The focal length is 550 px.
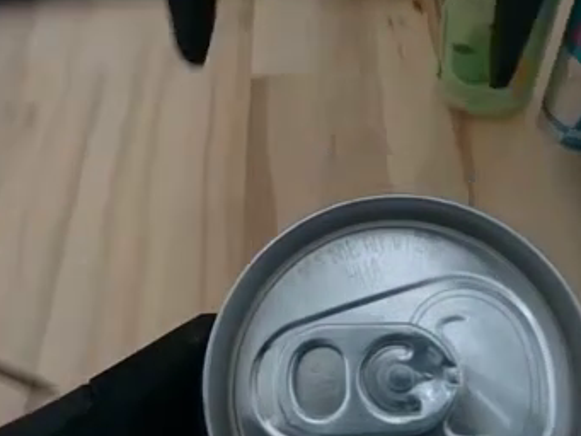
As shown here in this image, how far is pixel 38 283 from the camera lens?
347mm

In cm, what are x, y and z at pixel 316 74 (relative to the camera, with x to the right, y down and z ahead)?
(1.9, -10.2, 39.8)

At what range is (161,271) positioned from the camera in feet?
1.104

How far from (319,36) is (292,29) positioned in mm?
23

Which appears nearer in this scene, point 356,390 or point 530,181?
point 356,390

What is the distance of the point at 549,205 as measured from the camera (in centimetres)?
31.3

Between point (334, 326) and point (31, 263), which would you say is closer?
point (334, 326)

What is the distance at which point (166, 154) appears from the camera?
38.3 centimetres

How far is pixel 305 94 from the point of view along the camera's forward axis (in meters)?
0.390

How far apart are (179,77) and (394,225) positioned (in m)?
0.358

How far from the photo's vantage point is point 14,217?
0.377 m

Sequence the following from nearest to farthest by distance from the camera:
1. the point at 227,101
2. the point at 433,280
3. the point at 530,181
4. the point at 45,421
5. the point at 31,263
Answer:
the point at 45,421 → the point at 433,280 → the point at 530,181 → the point at 31,263 → the point at 227,101

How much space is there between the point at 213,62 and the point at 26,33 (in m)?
0.171

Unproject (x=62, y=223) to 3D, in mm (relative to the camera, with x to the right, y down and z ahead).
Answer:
(-146, 4, 368)

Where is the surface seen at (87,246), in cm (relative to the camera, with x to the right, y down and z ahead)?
(-12.6, 1.8, 35.5)

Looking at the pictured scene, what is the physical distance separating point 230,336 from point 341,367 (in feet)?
0.056

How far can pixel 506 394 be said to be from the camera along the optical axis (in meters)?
0.075

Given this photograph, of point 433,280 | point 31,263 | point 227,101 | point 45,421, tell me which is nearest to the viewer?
point 45,421

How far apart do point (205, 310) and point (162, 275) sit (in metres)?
0.038

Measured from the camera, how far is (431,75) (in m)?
0.380

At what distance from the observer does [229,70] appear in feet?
1.357

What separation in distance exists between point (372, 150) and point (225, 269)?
12.0 centimetres

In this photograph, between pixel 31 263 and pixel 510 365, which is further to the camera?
pixel 31 263
